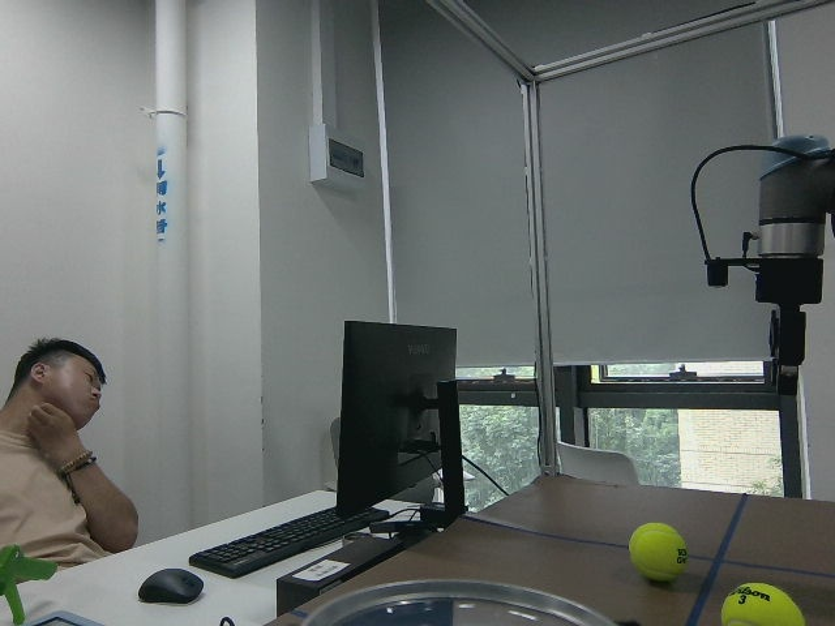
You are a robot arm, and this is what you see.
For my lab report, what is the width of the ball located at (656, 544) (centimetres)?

about 6.7cm

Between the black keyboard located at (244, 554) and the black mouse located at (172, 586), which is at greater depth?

the black keyboard

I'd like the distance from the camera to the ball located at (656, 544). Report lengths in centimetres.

about 74.0cm

